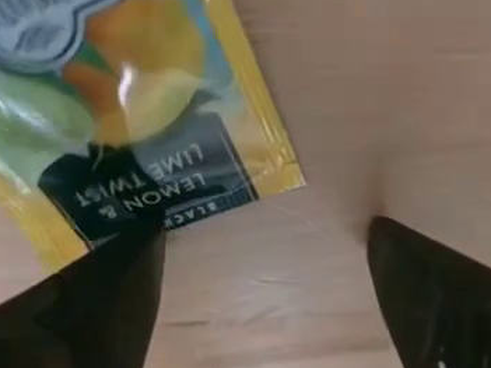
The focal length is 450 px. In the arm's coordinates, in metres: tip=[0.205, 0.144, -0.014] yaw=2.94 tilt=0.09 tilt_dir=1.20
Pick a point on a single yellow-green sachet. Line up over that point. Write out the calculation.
Single yellow-green sachet: at (65, 87)
Spot straight below the gripper: (271, 224)
Offset right in the image ~ -0.043 m
Offset up in the image ~ 0.037 m
Image right, in the arm's axes = (cos(yaw), sin(yaw)) = (cos(2.94), sin(2.94)) = (-0.980, 0.200)
Image up, in the arm's axes = (-sin(yaw), cos(yaw)) = (-0.200, -0.980)
Move = offset right * image right + offset up * image up = -0.043 * (-0.980, 0.200) + 0.037 * (-0.200, -0.980) = (0.035, -0.045) m
Target = tip + move = (0.205, 0.144) + (0.035, -0.045) = (0.240, 0.099) m
Length of the move = sqrt(0.035**2 + (-0.045)**2) = 0.057 m
Lined up before moving (within 0.02 m)? 0.057 >= 0.02, so no
